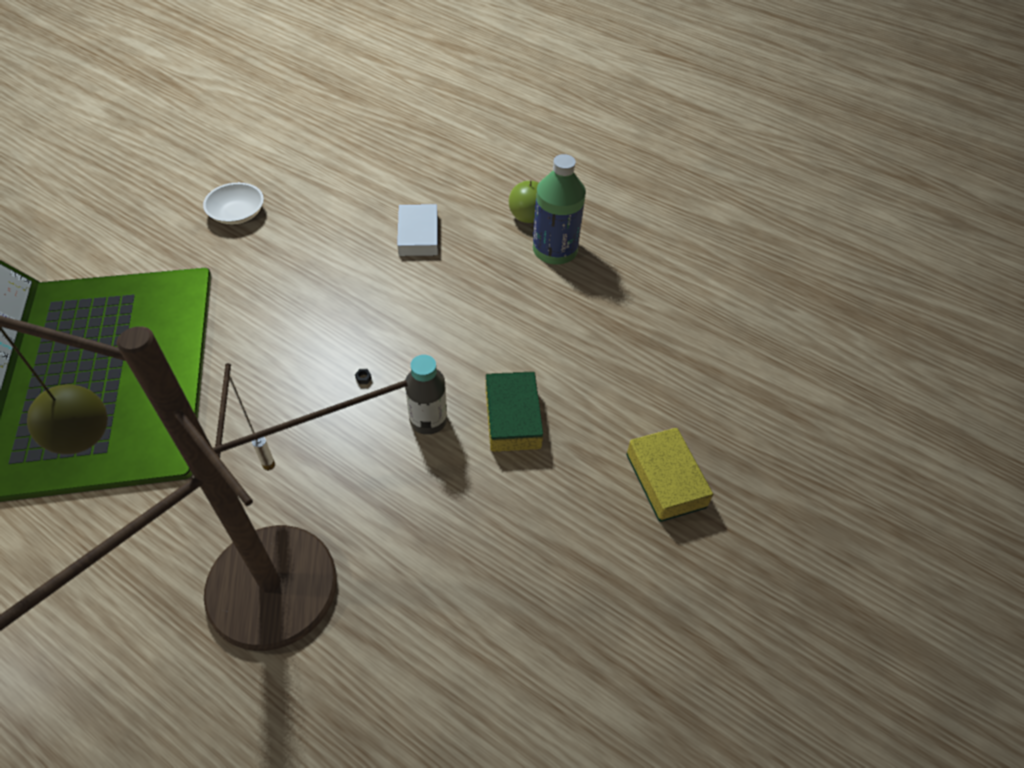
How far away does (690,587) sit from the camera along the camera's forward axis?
860 mm

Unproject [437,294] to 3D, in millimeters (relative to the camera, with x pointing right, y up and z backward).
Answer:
(-108, 130, -1116)

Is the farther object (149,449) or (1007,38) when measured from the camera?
(1007,38)

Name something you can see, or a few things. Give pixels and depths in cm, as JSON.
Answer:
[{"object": "box", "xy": [417, 230], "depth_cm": 116.5}, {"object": "battery", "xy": [264, 454], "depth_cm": 82.3}]

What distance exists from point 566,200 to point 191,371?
1.819 feet

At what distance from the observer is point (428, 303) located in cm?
110.5

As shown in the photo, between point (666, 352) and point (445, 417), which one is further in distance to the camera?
point (666, 352)

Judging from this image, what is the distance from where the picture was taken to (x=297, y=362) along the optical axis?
3.387ft

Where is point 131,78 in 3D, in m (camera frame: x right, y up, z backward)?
(-0.704, 0.565, -1.418)

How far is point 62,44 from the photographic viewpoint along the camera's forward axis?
1478mm

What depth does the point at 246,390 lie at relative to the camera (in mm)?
1002

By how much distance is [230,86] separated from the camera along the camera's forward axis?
1413 mm

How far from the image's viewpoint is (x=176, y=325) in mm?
1049

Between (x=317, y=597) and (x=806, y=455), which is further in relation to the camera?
(x=806, y=455)

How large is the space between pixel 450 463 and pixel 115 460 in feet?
1.313

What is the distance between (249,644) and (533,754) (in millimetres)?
310

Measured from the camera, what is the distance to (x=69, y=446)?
23.85 inches

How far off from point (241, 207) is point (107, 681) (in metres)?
0.723
